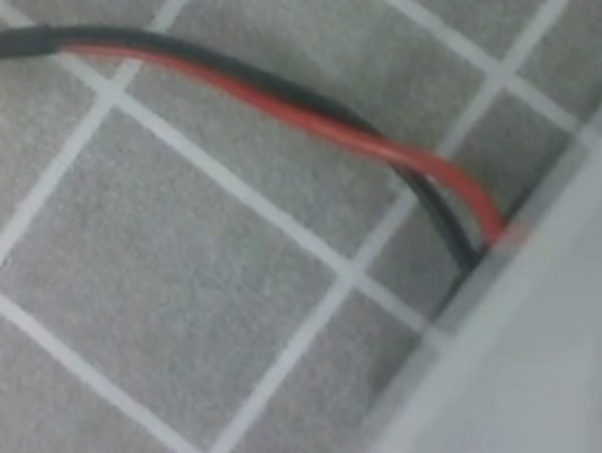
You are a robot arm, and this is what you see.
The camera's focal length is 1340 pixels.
**I'd like the distance from the camera to point x=83, y=63. Report lengths in cm. Just the number.**
22

**I'd like the distance from the camera to point x=362, y=70. Report lengths in cm. Just the number.**
22

**I'd like the distance from the camera to point x=157, y=259. Report lengths in cm. Just the number.**
22

**I'd like the distance from the camera to point x=351, y=431. Report lengths in cm. Just the number.**
22

**I'd like the distance from the camera to point x=549, y=282. Report lengths in cm. Just the number.**
15

**I'd like the distance from the camera to point x=371, y=376. Report lengths in cm. Just the number.**
22

**Depth reading at point x=250, y=295 in cm? Just the number.**
22

